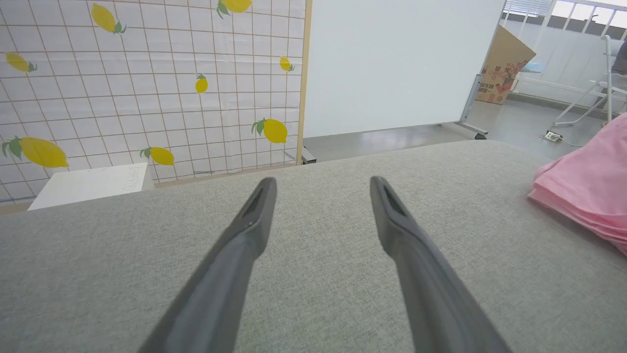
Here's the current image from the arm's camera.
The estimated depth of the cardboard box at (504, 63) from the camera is 76 in.
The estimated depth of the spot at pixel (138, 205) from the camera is 9 in.
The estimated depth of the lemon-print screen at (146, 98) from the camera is 23 in.
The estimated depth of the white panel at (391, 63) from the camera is 41 in.
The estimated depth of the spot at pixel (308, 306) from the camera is 6 in.
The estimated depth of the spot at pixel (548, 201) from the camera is 11 in.
